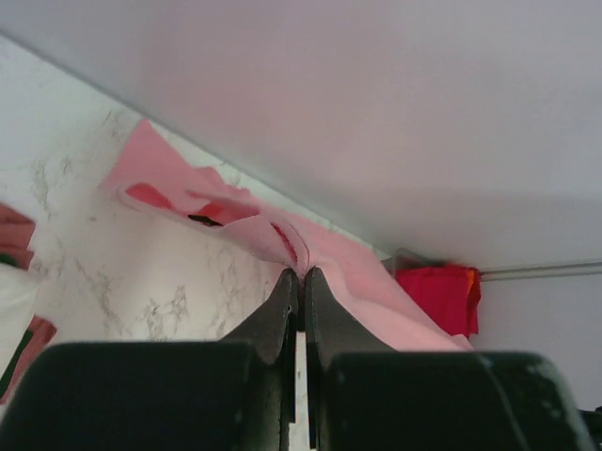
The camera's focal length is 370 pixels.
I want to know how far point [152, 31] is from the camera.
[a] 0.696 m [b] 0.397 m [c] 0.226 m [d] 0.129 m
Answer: b
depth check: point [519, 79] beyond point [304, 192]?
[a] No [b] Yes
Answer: a
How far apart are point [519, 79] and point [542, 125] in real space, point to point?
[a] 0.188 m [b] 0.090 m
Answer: b
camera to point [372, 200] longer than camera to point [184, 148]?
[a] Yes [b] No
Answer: a
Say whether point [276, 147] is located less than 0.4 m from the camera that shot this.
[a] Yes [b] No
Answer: b
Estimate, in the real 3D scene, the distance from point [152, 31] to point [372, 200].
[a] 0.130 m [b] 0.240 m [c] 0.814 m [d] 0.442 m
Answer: d
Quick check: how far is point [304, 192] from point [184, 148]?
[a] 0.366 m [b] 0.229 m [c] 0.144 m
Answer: b
